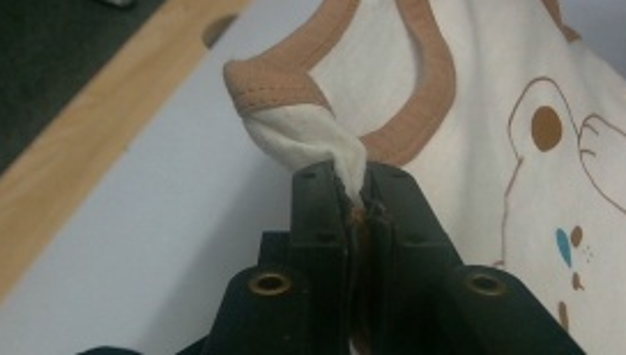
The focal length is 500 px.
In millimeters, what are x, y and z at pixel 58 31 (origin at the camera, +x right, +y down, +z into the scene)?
(-762, -437, 1481)

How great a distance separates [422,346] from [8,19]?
1829 millimetres

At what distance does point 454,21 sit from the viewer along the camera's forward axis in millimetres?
184

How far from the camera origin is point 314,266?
0.08 metres

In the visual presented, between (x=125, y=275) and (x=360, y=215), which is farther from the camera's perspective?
(x=125, y=275)

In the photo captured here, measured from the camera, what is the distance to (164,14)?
47.5cm

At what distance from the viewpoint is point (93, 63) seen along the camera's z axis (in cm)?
138.9

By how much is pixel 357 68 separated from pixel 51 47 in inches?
60.48

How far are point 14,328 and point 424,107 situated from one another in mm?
274

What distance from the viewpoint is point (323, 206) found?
93 mm

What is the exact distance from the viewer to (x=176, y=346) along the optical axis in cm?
27.3

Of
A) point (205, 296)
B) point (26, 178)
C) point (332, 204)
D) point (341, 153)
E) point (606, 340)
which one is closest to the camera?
point (332, 204)

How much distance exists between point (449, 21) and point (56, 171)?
324mm

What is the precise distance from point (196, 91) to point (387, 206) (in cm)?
31.6

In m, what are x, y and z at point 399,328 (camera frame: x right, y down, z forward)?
(0.014, 0.025, 0.081)

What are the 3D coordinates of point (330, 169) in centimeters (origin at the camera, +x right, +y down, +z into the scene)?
(0.4, -0.2, 11.3)

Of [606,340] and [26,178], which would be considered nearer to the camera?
[606,340]

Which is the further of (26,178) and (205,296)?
(26,178)

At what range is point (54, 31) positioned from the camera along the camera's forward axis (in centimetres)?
148.3

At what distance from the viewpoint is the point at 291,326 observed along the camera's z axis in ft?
0.21

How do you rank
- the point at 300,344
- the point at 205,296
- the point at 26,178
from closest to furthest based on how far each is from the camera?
the point at 300,344 → the point at 205,296 → the point at 26,178

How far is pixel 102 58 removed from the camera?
1392 mm

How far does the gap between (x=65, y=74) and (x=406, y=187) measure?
4.862 ft
